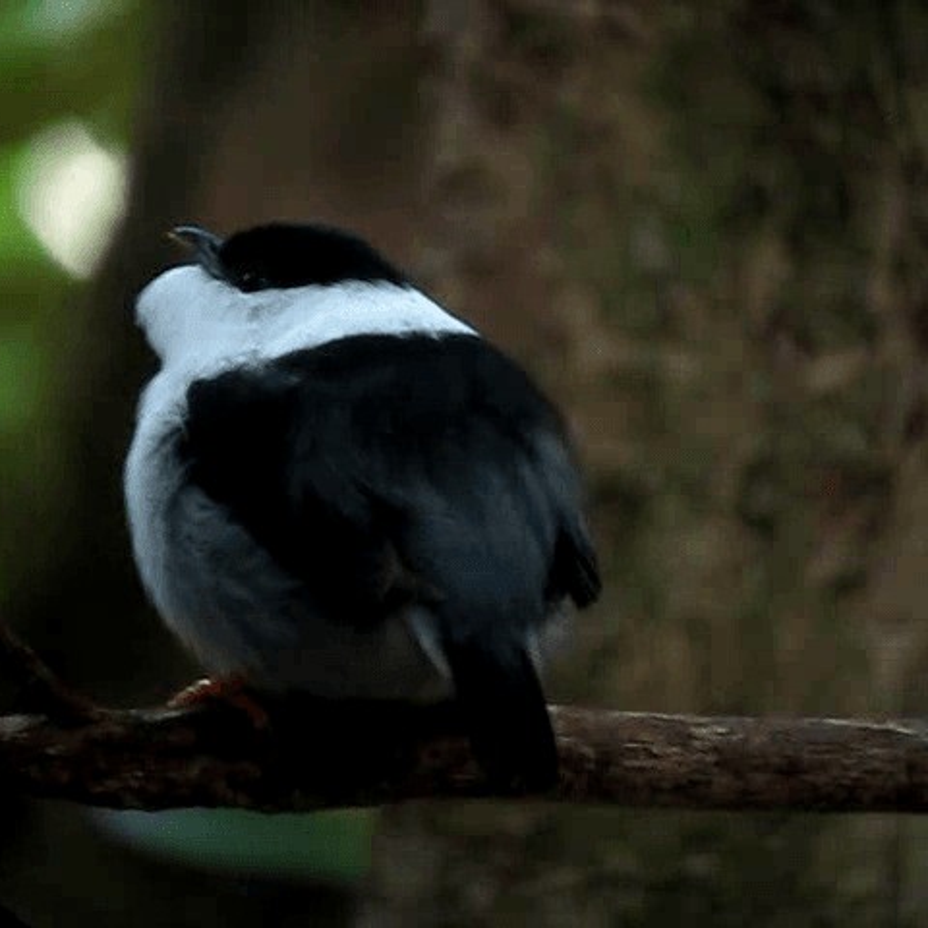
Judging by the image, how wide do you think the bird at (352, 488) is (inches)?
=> 2.5 in
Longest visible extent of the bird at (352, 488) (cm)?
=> 9.7 cm
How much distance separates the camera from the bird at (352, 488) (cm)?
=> 44.5 cm
